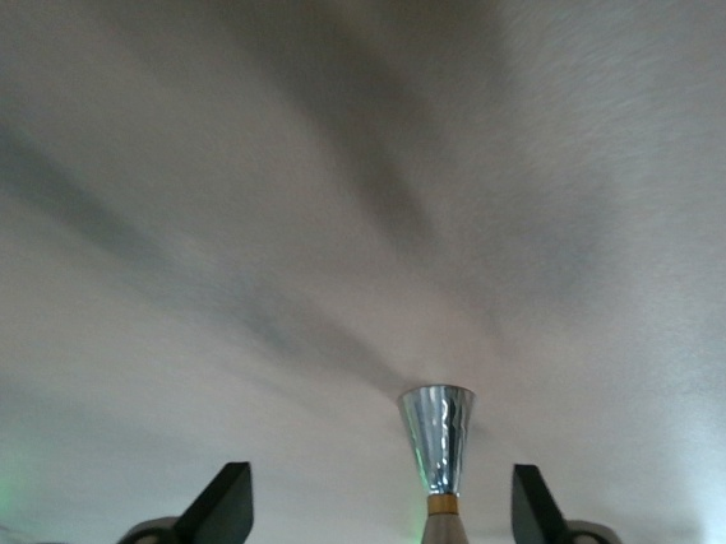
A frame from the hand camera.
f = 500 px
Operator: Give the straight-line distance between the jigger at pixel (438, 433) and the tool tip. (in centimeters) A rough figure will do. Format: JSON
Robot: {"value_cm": 8}
